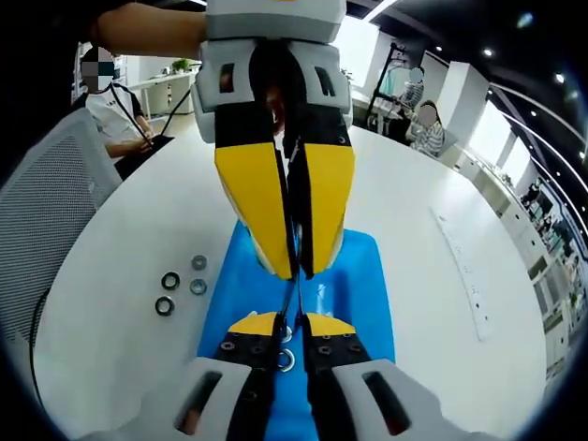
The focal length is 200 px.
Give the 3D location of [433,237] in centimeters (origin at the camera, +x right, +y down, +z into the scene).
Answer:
(24.3, 2.8, 28.3)

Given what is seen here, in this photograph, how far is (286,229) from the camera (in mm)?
64

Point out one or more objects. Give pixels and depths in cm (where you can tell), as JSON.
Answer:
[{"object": "thin metal tweezers", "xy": [290, 294]}, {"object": "container", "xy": [362, 278], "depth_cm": 16.6}, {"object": "washers", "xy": [170, 281], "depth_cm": 15.3}]

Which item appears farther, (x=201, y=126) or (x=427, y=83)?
(x=427, y=83)

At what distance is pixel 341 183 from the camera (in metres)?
0.069

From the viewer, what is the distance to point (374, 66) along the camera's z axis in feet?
9.126

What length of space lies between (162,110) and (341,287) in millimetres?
4045

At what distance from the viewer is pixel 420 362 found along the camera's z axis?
0.436 ft

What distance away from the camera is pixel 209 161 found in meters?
0.306

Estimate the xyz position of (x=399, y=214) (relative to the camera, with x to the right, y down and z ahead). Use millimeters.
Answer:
(181, -11, 306)

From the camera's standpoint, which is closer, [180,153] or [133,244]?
[133,244]

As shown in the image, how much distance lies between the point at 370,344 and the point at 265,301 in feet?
0.314

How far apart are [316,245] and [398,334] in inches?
6.77

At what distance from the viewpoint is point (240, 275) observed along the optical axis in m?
0.172

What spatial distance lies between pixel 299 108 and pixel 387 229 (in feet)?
0.806

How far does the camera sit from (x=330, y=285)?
0.609 ft

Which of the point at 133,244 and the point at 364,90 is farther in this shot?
the point at 364,90

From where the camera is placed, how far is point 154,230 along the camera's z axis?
0.615ft
